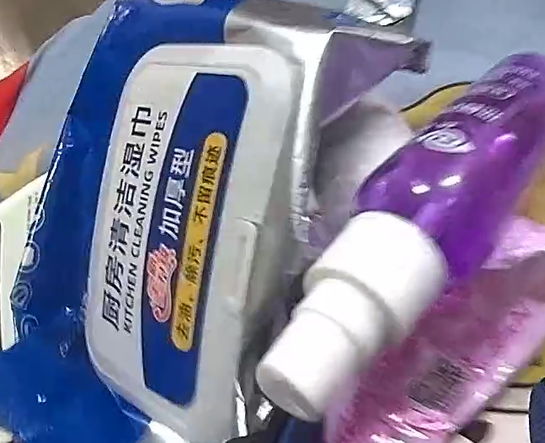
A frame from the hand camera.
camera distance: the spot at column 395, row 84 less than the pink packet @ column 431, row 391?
no
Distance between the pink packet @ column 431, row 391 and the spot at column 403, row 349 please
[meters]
0.013 m
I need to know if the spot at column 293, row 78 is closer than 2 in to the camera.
no
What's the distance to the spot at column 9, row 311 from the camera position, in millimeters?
174 mm
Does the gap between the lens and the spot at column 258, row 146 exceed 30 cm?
no
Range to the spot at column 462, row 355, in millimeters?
117 mm
